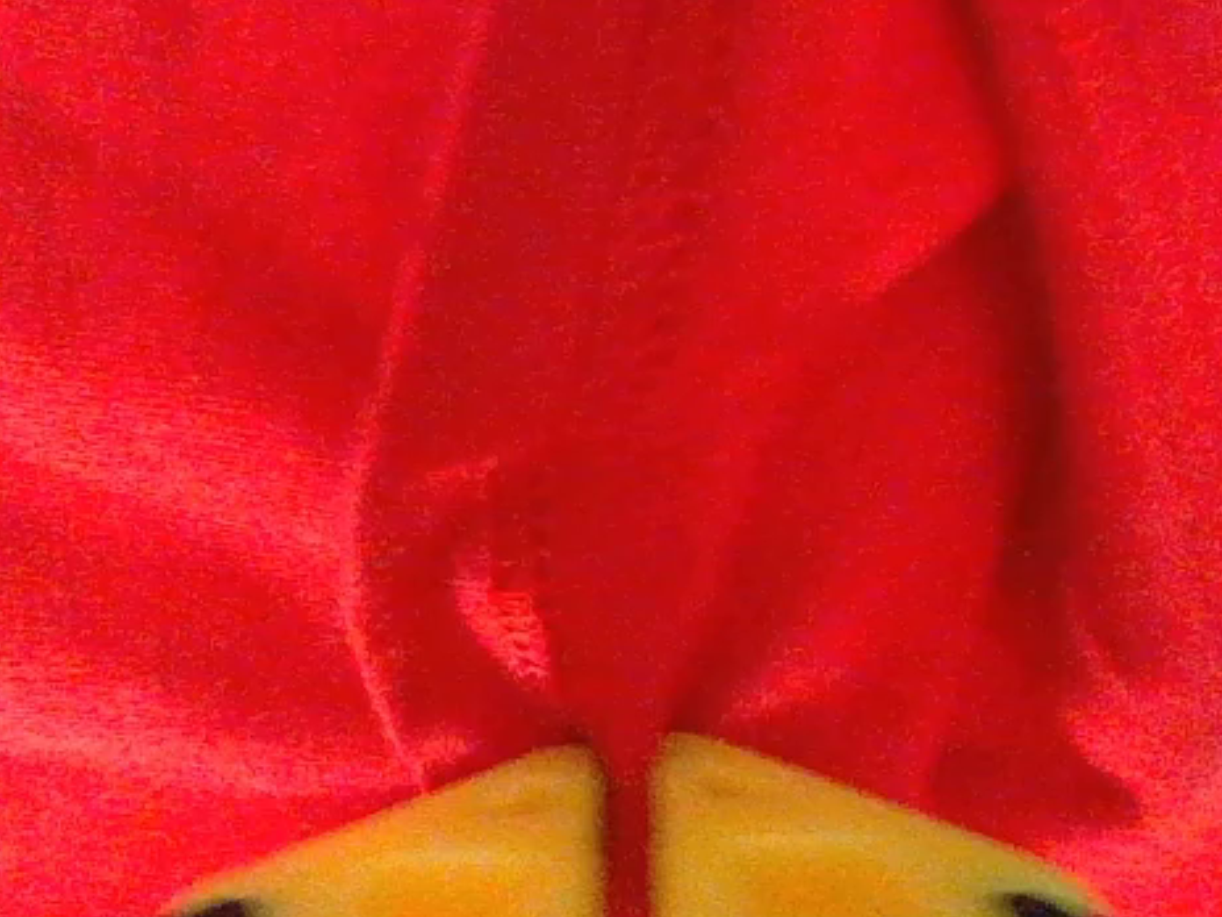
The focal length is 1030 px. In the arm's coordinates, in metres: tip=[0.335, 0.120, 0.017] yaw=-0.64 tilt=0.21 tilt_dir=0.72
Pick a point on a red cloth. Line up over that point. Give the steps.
Red cloth: at (441, 272)
Going straight down, the gripper lands at: (625, 755)
Offset right in the picture ~ -0.015 m
Offset up in the picture ~ 0.046 m
Picture right, in the arm's axes = (cos(yaw), sin(yaw)) = (cos(-0.64), sin(-0.64)) = (0.802, -0.597)
Picture up, in the arm's axes = (-sin(yaw), cos(yaw)) = (0.597, 0.802)
Move = offset right * picture right + offset up * picture up = -0.015 * (0.802, -0.597) + 0.046 * (0.597, 0.802) = (0.015, 0.046) m
Goal = tip + move = (0.335, 0.120) + (0.015, 0.046) = (0.350, 0.166) m
Distance to move = sqrt(0.015**2 + 0.046**2) = 0.048 m
Lined up already (within 0.02 m)? 0.048 >= 0.02, so no
